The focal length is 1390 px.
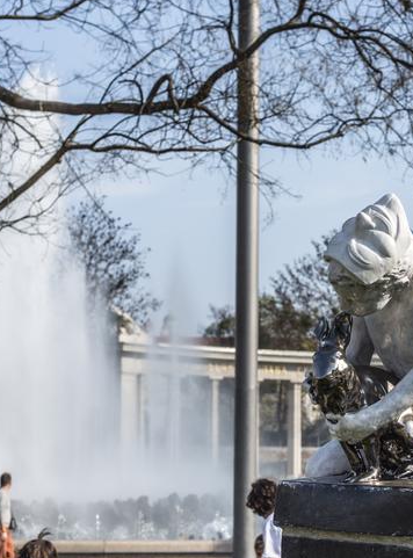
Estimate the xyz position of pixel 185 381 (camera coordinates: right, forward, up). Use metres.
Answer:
(-0.82, 53.00, -3.90)

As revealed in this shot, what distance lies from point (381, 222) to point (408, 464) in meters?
0.86

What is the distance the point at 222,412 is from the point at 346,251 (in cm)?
5418

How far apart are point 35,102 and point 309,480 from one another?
299 inches

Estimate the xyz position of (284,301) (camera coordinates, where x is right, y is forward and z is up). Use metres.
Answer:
(3.80, 67.28, -1.07)

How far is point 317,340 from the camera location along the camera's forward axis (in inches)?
191

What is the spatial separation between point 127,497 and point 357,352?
31031 mm

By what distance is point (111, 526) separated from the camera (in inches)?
1092

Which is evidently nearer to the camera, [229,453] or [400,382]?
[400,382]

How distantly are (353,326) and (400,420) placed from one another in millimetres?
513

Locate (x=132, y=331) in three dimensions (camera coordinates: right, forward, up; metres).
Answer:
(-2.58, 48.82, -1.83)

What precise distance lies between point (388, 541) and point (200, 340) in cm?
6390

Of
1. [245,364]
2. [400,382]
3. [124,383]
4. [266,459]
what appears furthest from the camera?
[266,459]

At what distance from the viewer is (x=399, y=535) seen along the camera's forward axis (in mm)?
4496

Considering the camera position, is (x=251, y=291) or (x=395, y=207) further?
(x=251, y=291)

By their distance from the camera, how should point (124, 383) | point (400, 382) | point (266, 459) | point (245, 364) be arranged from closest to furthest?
1. point (400, 382)
2. point (245, 364)
3. point (124, 383)
4. point (266, 459)

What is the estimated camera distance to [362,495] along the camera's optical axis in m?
4.67

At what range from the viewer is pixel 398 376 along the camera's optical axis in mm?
5062

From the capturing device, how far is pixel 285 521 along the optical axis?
5.00 metres

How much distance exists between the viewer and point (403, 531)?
4.48 meters

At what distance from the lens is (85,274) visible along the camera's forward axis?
5206 cm

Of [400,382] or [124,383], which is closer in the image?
[400,382]

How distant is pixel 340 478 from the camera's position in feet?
16.3
